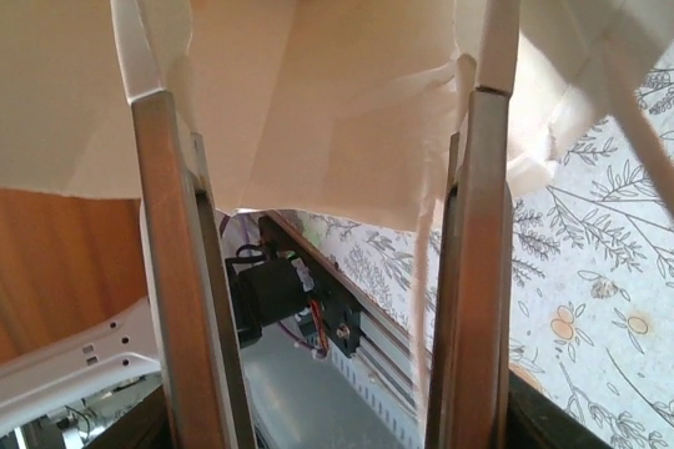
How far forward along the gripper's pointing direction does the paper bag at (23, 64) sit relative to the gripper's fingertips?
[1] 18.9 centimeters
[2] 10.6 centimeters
2
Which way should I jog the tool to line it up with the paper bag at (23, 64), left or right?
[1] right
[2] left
2
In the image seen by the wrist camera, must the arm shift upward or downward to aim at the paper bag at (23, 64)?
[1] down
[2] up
2
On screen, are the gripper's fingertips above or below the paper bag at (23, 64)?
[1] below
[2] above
1
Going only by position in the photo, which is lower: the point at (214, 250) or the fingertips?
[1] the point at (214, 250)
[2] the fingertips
2
